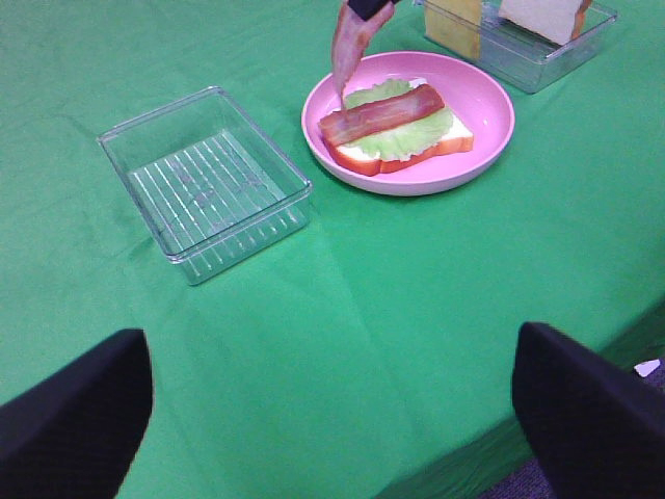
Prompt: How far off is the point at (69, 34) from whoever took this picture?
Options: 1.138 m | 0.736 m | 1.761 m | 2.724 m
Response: 0.736 m

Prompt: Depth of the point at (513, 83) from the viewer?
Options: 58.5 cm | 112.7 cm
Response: 58.5 cm

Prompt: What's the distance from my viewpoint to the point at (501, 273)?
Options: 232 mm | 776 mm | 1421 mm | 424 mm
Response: 424 mm

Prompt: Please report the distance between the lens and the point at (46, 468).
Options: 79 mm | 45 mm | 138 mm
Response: 79 mm

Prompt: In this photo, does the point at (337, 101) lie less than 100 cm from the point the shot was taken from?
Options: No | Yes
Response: Yes

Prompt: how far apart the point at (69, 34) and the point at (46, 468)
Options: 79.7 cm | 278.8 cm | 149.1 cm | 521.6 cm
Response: 79.7 cm

